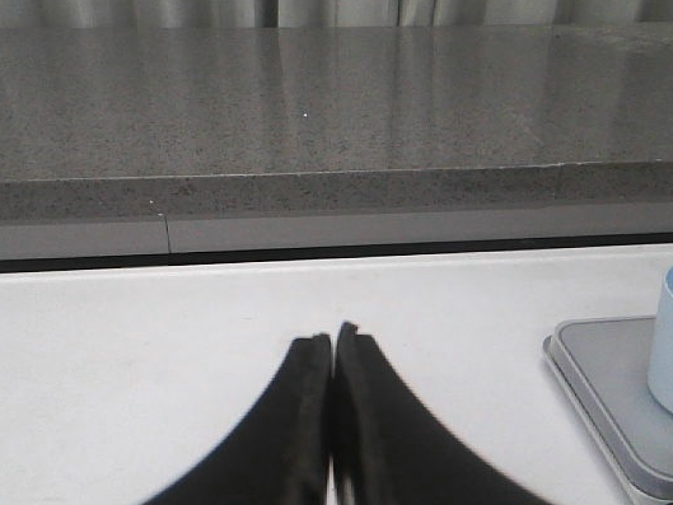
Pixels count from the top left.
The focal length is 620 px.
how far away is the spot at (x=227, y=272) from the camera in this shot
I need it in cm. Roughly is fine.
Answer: Roughly 60 cm from the viewpoint.
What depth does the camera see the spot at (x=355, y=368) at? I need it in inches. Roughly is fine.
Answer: The spot at (x=355, y=368) sits about 4 in away.
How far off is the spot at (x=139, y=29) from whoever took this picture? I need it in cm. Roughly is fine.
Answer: About 107 cm from the camera.
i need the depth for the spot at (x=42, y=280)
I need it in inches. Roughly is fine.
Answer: I'd say 23 in.
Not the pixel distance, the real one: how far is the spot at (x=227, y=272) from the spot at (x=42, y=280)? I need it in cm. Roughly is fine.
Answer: ~17 cm
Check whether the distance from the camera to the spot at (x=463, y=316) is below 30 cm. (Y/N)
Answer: N
